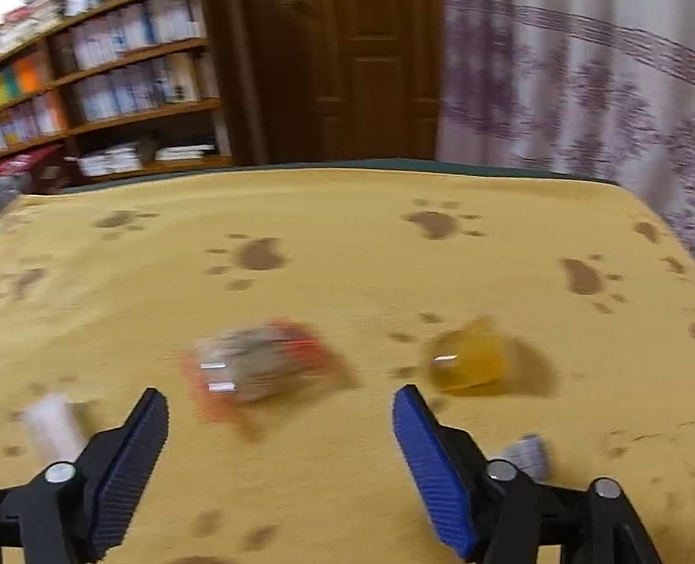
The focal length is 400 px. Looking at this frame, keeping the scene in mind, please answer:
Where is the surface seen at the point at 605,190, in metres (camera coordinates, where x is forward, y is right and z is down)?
(0.373, 0.299, -0.102)

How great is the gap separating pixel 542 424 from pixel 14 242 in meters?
0.507

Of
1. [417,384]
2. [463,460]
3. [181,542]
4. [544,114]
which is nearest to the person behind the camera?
[463,460]

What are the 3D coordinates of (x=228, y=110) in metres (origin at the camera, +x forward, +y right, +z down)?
(1.417, -0.452, -0.687)

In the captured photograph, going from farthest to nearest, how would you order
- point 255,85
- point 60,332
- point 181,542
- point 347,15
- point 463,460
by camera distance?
1. point 255,85
2. point 347,15
3. point 60,332
4. point 181,542
5. point 463,460

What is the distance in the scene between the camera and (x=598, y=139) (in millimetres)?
684

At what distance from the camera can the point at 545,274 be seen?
0.284m

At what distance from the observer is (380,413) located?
0.204 metres

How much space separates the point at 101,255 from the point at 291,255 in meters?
0.178

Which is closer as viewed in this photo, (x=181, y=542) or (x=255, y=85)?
(x=181, y=542)

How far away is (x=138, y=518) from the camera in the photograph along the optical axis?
0.152m

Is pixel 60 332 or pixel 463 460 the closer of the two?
pixel 463 460

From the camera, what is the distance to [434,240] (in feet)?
1.040

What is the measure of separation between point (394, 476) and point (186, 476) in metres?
0.104

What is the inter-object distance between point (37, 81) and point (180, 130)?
837mm

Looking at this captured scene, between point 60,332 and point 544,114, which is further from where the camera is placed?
point 544,114

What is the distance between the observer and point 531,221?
0.337 meters

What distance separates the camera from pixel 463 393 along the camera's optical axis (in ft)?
0.694

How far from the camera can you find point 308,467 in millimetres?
181

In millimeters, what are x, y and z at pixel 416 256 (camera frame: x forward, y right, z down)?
(303, 54, -20)

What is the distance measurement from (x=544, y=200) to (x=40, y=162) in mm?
1862

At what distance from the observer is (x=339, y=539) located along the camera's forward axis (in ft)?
0.500

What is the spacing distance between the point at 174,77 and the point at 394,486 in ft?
5.365
